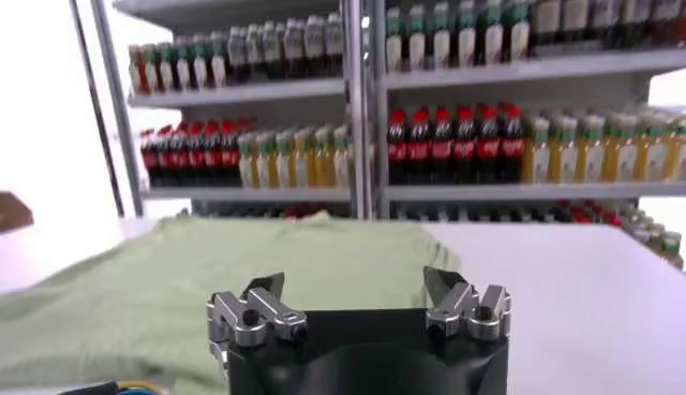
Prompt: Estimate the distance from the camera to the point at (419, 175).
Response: 79.3 centimeters

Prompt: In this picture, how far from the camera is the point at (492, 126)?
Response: 73.8 centimeters

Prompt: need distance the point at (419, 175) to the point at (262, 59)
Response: 45.4 centimeters

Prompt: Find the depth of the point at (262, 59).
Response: 83.0 centimeters

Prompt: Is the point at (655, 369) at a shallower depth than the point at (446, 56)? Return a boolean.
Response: True

